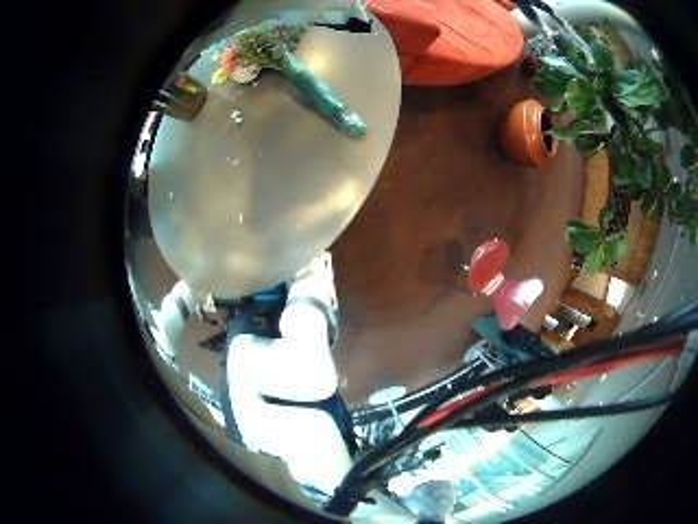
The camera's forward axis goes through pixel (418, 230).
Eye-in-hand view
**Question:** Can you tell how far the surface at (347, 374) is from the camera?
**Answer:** About 530 millimetres from the camera.

